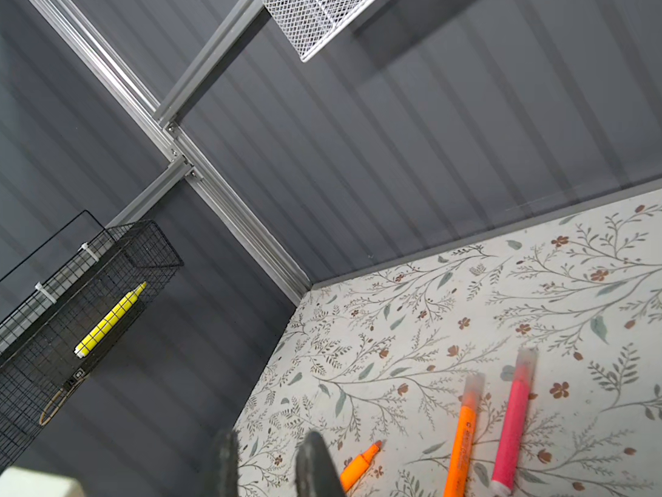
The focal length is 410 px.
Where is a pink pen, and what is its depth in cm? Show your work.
Pixel: (524, 367)
Endpoints: (500, 495), (527, 347)
Apparent span = √((527 - 500)² + (495 - 347)²) = 150 px
Real span ≈ 13.4 cm
Depth = focal length × real span / apparent span = 410 × 13.4 / 150 = 36.6 cm
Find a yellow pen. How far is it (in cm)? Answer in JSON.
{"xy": [119, 310], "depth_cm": 55.1}
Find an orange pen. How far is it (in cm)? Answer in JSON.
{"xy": [476, 380], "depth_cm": 42.5}
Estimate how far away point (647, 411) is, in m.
0.312
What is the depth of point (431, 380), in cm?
47.9
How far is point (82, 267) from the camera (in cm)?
66.7
